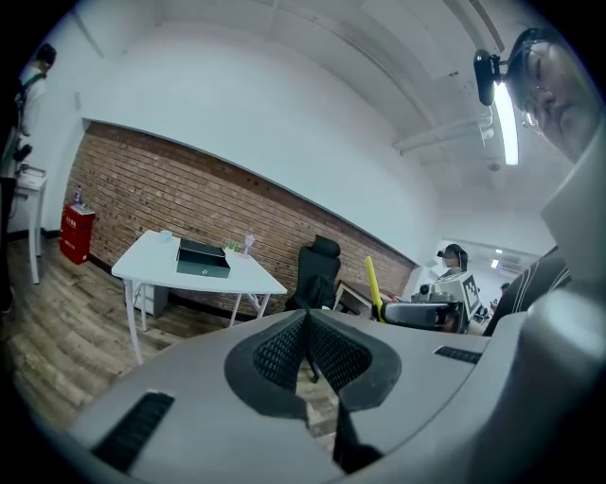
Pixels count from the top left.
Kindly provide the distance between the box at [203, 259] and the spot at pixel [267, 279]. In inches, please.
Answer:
14.9
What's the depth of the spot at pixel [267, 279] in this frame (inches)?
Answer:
32.7
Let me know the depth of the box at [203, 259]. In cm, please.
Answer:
63.3
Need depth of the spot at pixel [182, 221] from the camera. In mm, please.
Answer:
992
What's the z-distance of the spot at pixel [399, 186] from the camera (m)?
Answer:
1.705
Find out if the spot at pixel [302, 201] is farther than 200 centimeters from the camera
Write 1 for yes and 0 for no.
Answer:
0
